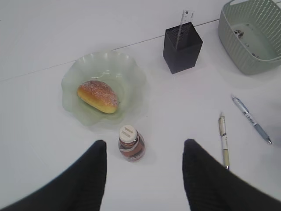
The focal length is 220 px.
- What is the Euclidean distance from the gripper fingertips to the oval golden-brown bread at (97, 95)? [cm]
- About 42.7 cm from the oval golden-brown bread at (97, 95).
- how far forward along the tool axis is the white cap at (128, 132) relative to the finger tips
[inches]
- 9.2 in.
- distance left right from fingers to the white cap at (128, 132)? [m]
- 0.026 m to the left or so.
